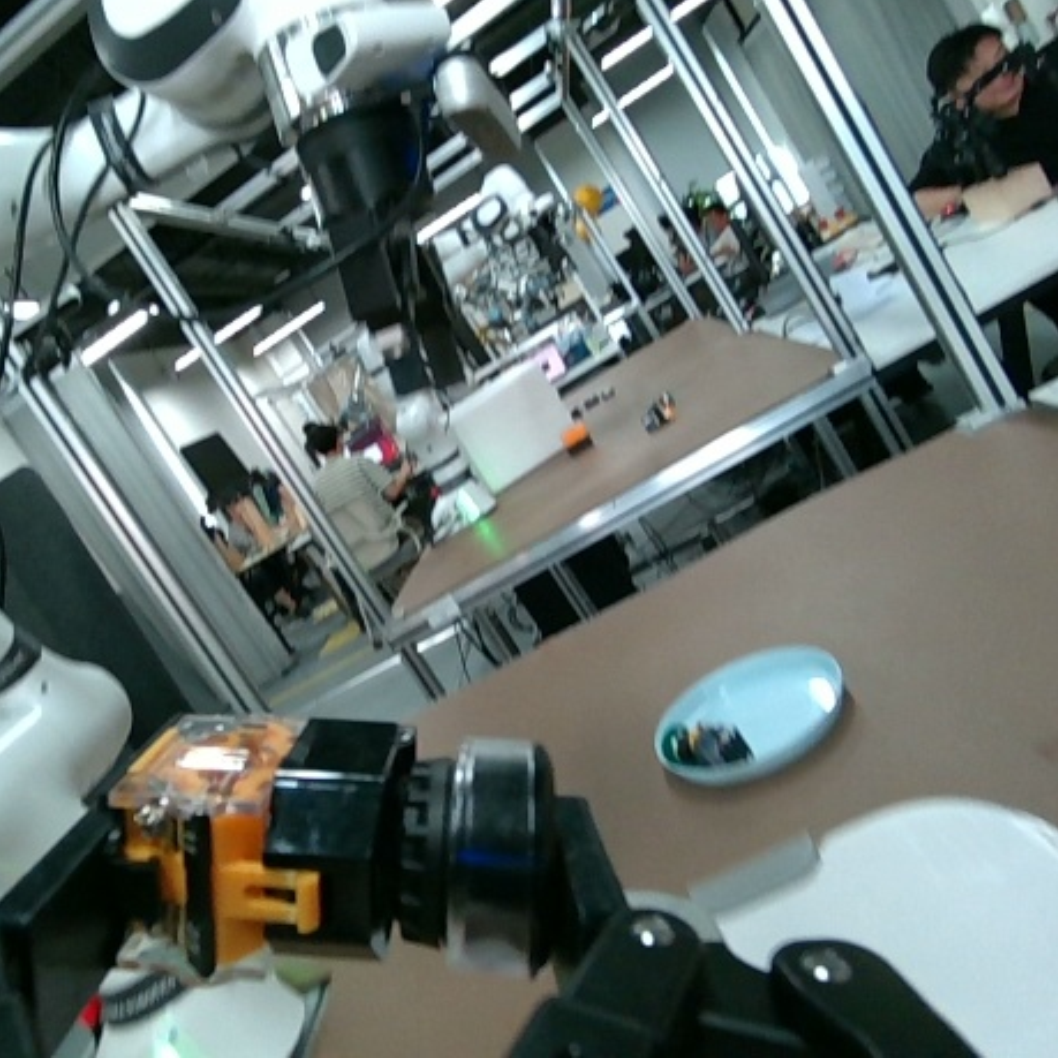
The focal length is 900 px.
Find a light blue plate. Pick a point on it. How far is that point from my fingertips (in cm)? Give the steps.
Where the fingertips would meet: pixel (348, 833), depth ≈ 16.4 cm
Light blue plate: pixel (773, 701), depth ≈ 83.4 cm
Ahead = object depth - fingertip depth = 83.4 - 16.4 = 67.0 cm
Right of the fingertips ≈ 35.5 cm
Down from the fingertips ≈ 12.2 cm
Total distance = √(ahead² + right² + down²) = √(67.0² + 35.5² + 12.2²) = 76.8 cm
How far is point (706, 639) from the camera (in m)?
1.059
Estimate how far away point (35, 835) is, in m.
0.639
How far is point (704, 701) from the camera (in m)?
0.881
